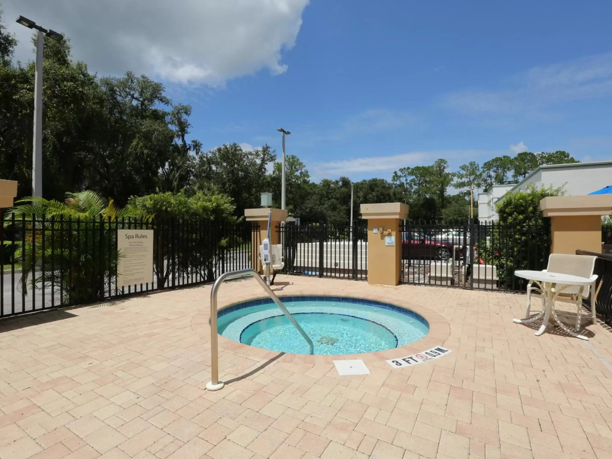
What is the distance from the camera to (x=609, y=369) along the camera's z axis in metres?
3.80

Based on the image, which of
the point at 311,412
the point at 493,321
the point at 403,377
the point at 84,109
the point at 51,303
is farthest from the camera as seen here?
the point at 84,109

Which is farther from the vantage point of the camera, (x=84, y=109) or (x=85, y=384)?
(x=84, y=109)

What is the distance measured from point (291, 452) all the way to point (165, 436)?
38.1 inches

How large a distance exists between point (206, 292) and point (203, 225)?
2101 mm

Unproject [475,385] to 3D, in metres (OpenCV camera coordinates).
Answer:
(1.70, 1.57, 3.36)

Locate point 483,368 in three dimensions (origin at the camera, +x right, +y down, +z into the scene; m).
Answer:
(2.02, 1.58, 3.79)

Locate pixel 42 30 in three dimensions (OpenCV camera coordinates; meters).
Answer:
(-7.04, -5.30, 8.60)

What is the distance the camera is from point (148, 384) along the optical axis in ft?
10.7

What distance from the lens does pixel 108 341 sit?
450 centimetres

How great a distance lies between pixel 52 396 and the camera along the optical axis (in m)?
3.01

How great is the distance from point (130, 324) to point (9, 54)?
2100cm

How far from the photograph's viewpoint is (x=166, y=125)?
2711 centimetres

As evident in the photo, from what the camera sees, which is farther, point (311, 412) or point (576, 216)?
point (576, 216)

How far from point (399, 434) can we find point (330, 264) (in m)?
9.61

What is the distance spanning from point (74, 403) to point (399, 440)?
2.80 meters

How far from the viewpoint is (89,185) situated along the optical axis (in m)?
24.4

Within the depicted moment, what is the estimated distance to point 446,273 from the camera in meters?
9.85

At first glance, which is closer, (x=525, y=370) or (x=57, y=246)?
(x=525, y=370)

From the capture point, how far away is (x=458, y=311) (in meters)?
6.34

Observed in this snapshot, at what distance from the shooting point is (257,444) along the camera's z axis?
2.38 metres

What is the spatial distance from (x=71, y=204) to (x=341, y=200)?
4709 centimetres

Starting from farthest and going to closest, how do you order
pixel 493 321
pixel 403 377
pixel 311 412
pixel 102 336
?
1. pixel 493 321
2. pixel 102 336
3. pixel 403 377
4. pixel 311 412
